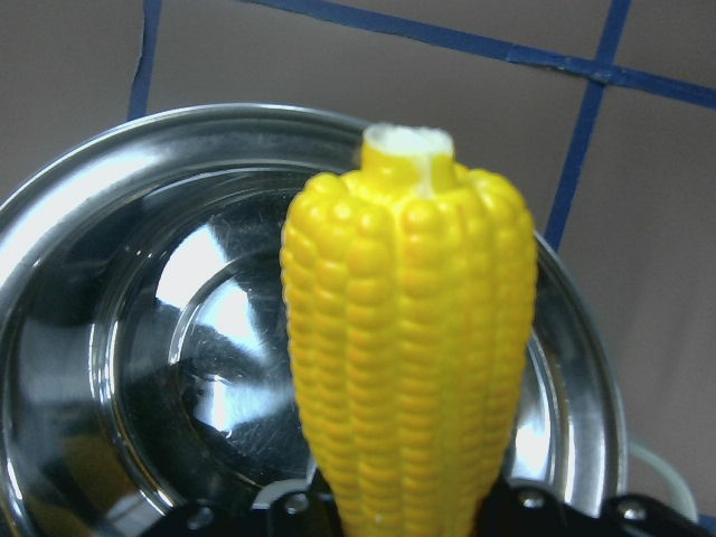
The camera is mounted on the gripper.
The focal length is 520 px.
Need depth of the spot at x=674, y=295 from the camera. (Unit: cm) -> around 28.9 cm
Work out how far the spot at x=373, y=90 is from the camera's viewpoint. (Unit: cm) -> around 27.7 cm
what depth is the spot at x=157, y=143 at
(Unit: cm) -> around 16.4 cm
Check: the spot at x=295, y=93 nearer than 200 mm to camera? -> no
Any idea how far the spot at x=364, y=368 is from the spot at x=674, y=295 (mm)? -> around 256 mm
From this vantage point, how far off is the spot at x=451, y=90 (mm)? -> around 275 mm
